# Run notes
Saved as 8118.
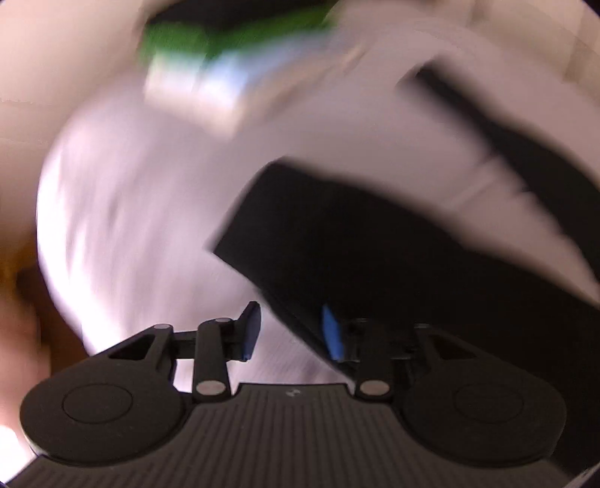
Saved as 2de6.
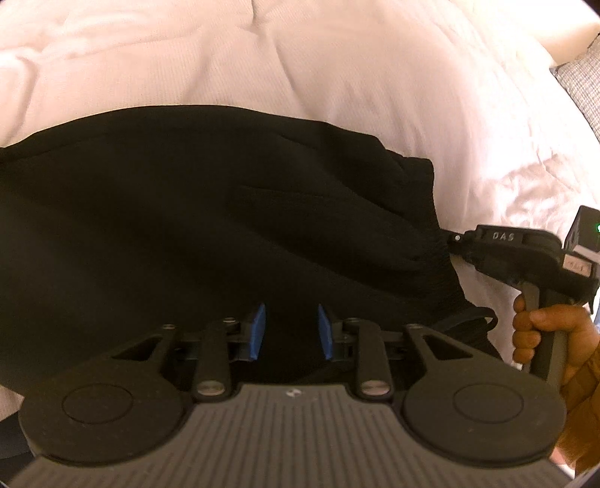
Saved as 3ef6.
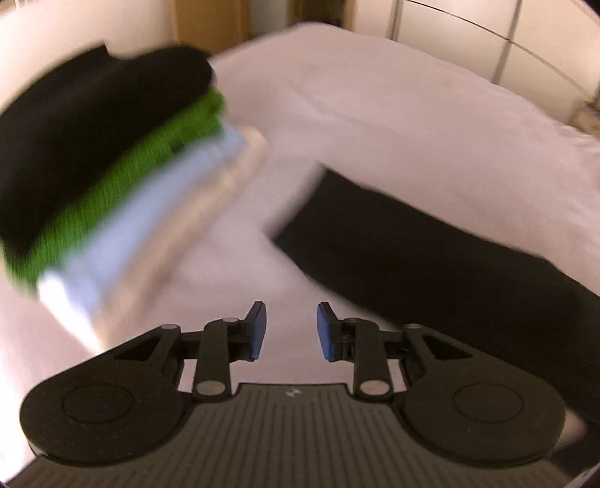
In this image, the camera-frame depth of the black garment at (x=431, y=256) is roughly 11 inches.
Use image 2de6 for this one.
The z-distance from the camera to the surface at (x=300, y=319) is 7 inches.
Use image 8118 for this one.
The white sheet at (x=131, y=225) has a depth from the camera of 9 inches.
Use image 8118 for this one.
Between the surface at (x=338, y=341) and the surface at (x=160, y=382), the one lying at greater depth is the surface at (x=338, y=341).
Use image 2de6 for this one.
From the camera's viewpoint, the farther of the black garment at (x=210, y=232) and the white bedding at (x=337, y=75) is the white bedding.
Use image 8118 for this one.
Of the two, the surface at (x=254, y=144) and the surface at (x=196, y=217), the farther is the surface at (x=254, y=144).
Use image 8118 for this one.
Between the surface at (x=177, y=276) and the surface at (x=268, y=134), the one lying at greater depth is the surface at (x=268, y=134).
